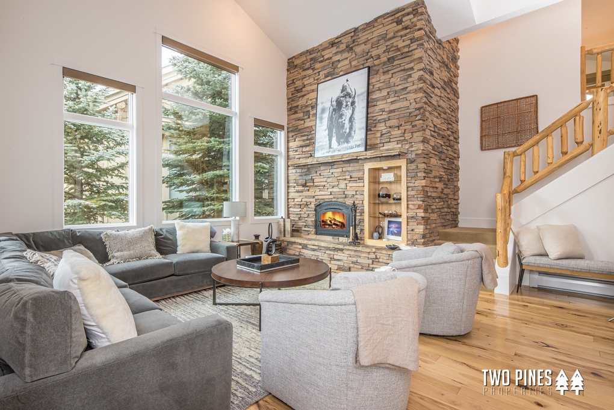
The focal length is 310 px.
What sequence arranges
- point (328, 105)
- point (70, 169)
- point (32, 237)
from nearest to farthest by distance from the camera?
point (32, 237) < point (70, 169) < point (328, 105)

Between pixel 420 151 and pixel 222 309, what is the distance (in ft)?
11.5

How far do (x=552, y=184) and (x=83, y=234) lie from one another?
5.89m

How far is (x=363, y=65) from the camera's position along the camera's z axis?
543cm

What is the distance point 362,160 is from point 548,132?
263 centimetres

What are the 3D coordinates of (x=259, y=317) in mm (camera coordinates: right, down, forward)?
(-448, 1064, 2980)

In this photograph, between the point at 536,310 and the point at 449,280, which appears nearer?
the point at 449,280

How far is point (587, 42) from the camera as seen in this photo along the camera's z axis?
604 centimetres

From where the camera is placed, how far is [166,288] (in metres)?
3.65

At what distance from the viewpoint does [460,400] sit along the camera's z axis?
72.7 inches

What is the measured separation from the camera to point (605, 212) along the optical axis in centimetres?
390

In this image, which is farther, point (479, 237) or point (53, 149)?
point (479, 237)

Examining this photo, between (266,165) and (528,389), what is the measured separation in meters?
5.21

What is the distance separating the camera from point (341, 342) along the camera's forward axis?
1.42 meters

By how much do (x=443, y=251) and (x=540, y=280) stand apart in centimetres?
259

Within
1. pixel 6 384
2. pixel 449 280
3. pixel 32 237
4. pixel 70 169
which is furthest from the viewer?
pixel 70 169

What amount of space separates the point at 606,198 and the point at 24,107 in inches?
272

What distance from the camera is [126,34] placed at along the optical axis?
13.9 feet

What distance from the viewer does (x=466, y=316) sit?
8.58 ft

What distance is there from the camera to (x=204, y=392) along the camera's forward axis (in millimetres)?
1369

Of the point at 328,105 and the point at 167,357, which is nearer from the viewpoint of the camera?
the point at 167,357

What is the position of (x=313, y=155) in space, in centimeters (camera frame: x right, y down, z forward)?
(13, -96, 609)

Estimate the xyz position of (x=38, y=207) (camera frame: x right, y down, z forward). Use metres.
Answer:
(-3.06, 0.03, 3.58)
